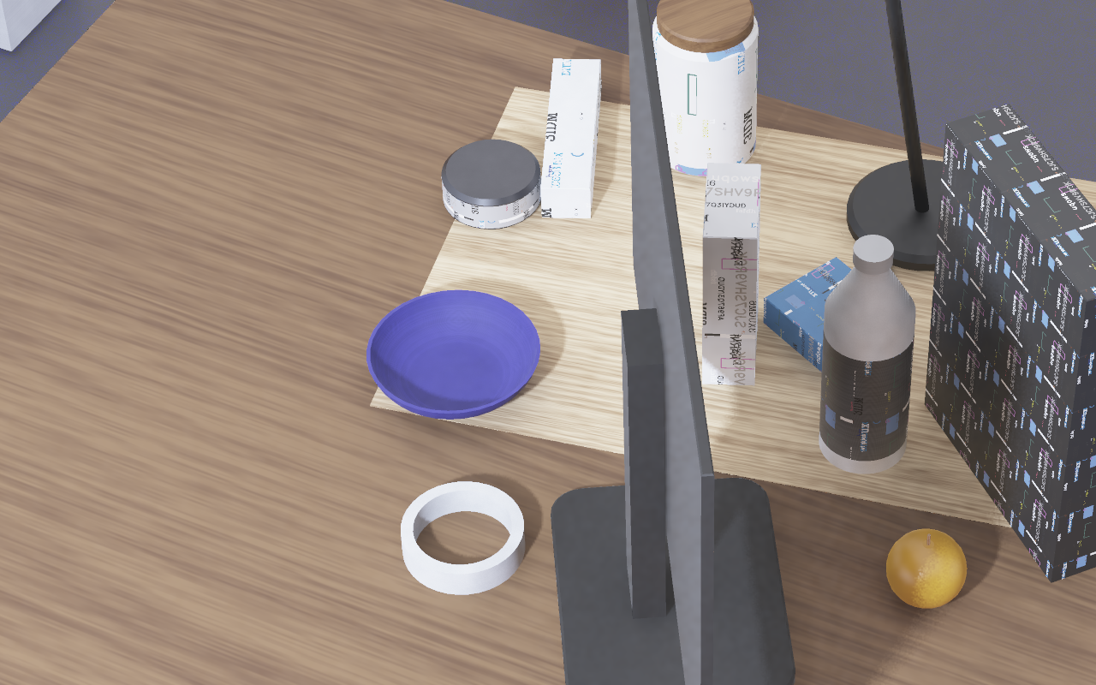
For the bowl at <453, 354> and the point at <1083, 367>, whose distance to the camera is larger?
The bowl at <453, 354>.
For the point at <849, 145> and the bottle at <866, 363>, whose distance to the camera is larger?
The point at <849, 145>.
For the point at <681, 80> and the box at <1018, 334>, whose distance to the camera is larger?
The point at <681, 80>.
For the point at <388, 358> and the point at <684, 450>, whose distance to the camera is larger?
The point at <388, 358>.
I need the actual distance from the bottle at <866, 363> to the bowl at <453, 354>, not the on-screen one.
1.2 feet.
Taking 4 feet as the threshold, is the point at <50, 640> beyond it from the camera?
Yes.
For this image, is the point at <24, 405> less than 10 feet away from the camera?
Yes.
